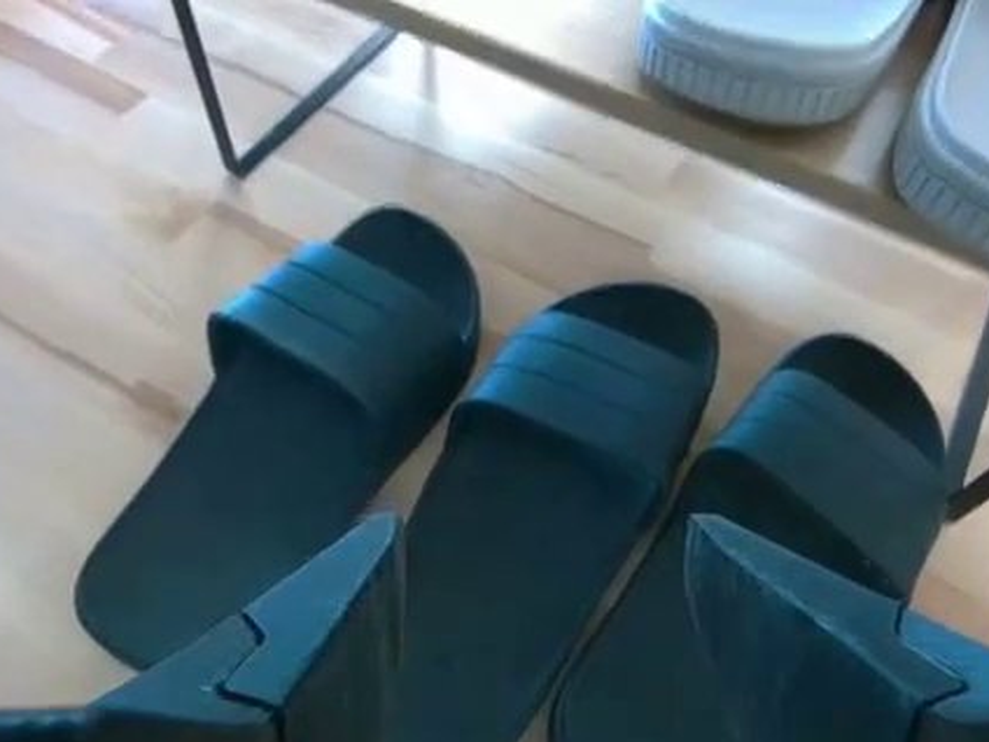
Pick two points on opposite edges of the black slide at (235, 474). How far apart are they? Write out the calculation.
True size ≈ 22.9 cm
Endpoints: (99, 638), (440, 230)
Size in pixels = √((440 − 99)² + (638 − 230)²) = 532 px
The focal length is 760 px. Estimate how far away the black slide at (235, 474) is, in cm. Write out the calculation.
Distance = focal length × true size ÷ size in pixels = 760 × 22.9 ÷ 532 = 32.7 cm
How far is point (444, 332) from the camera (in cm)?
33.0
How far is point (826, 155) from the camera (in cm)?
23.3
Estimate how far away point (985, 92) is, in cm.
20.8
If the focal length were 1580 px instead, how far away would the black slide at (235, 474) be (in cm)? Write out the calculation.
Distance = focal length × true size ÷ size in pixels = 1580 × 22.9 ÷ 532 = 68.0 cm
